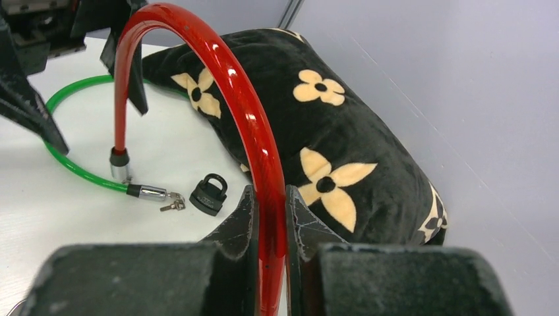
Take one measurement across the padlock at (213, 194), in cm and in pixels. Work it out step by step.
Actual span ≈ 5.0 cm
Edge pixels: (198, 185), (223, 201)
Span in the image = sqrt((223 - 198)^2 + (201 - 185)^2) = 30 px
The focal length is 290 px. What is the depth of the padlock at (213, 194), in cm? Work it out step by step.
Depth = focal length * actual span / span in the image = 290 * 5.0 / 30 = 48.3 cm
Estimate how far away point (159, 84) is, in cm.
61.5
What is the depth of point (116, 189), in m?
0.443
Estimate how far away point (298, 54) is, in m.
0.590
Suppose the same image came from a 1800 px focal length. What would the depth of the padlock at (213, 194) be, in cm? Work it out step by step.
Depth = focal length * actual span / span in the image = 1800 * 5.0 / 30 = 300.0 cm
